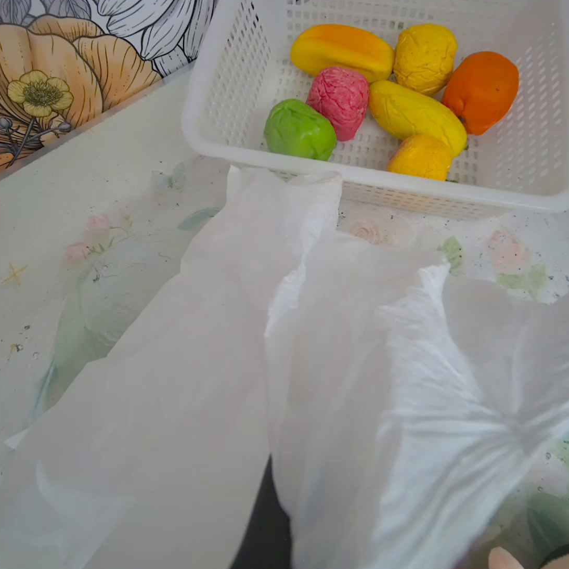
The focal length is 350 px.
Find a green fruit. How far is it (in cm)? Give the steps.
Location: (299, 132)
Endpoints: (266, 123), (336, 134)
Size in pixels = sqrt((336 - 266)**2 + (134 - 123)**2) = 71 px
Actual size ~ 7.3 cm
Distance = focal length * actual size / size in pixels = 350 * 7.3 / 71 = 36.0 cm
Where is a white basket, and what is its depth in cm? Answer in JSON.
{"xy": [504, 9], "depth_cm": 39.0}
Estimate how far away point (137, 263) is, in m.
0.39
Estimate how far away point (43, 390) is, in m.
0.35
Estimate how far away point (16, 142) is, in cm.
45.2
